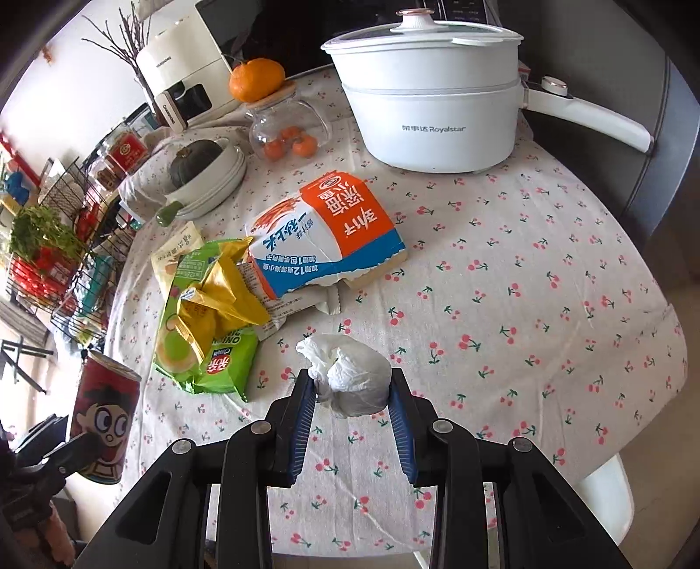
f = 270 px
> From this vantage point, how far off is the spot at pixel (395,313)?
Its depth is about 22.8 centimeters.
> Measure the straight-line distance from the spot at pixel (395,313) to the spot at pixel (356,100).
I get 24.1 centimeters.
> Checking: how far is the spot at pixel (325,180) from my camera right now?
Estimated at 26.9 centimeters.
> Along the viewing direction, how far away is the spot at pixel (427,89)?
17.8 centimeters or so.
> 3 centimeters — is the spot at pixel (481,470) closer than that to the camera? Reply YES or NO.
NO
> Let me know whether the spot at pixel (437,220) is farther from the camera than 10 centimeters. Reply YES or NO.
YES
